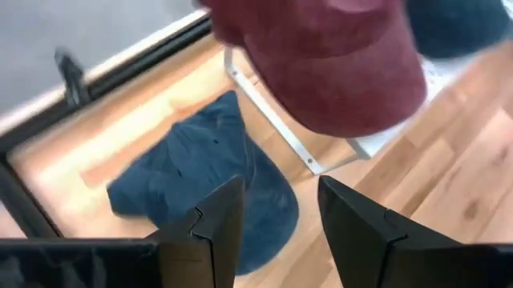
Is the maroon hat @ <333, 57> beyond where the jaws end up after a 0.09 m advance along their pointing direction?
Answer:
yes
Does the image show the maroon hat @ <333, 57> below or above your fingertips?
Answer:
above
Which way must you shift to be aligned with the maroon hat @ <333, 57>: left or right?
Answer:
right
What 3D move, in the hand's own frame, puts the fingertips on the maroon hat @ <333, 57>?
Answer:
right by 0.053 m / up by 0.052 m / forward by 0.137 m
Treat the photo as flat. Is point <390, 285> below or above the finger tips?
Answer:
below
